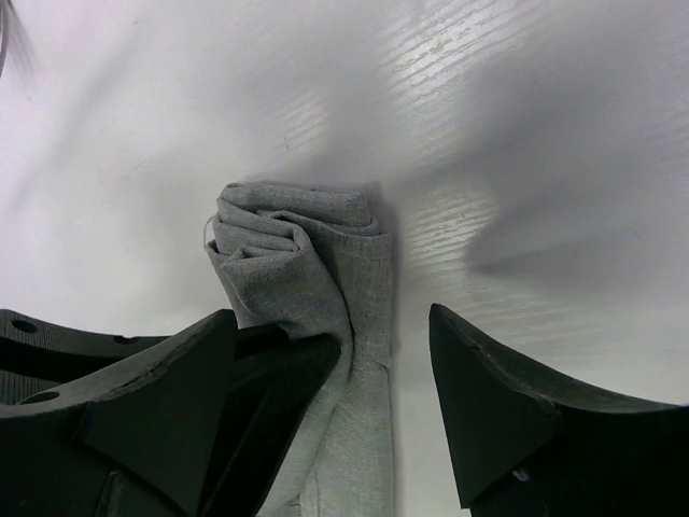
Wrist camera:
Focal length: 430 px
Question: How far from the camera would you say the thin grey cloth napkin at column 324, row 270 is? In millimeters, please. Tell me briefly.
Answer: I'd estimate 178 millimeters.

Question: How far is the surface at column 305, row 23 from where the picture was taken? In millimeters, please. Tell me briefly.
Answer: The depth is 142 millimeters.

Question: the surface at column 23, row 83 further from lens than the surface at column 239, row 79
(Y/N)
Answer: Y

Question: Estimate depth: the surface at column 342, row 116. In millimeters, please. Tell me briefly.
Answer: Somewhere near 152 millimeters.

Question: From the thin grey cloth napkin at column 324, row 270, how far is the surface at column 342, row 116? In millimeters, please. Tell me briefly.
Answer: They're about 62 millimeters apart.

